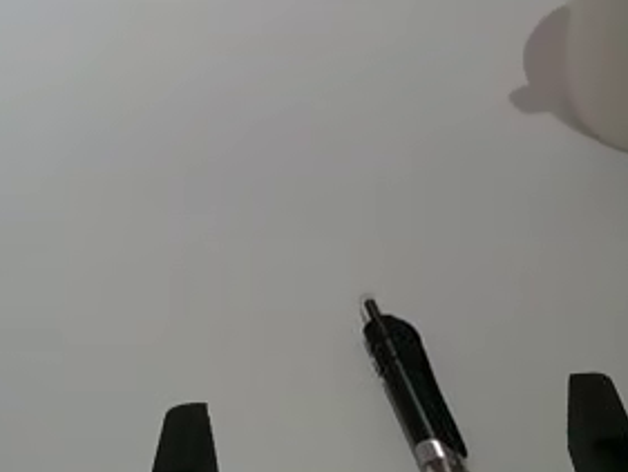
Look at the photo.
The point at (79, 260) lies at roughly 30.2 cm from the camera.
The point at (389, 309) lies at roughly 29.2 cm from the camera.
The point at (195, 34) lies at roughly 36.0 cm from the camera.
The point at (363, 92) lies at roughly 34.2 cm from the camera.
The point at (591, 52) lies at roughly 29.8 cm from the camera.
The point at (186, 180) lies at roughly 31.9 cm from the camera.
